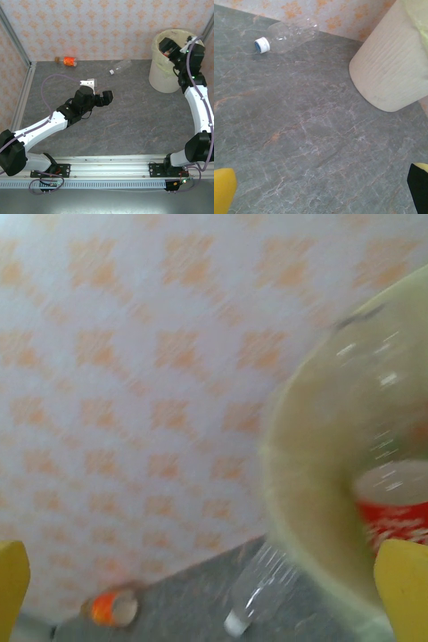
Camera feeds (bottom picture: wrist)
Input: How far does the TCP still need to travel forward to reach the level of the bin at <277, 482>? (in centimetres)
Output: About 12.6 cm.
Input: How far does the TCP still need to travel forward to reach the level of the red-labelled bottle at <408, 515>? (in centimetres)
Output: About 9.7 cm.
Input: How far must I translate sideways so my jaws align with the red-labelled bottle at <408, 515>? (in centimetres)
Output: Right 12.7 cm.
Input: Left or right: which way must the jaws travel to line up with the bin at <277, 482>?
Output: Right.
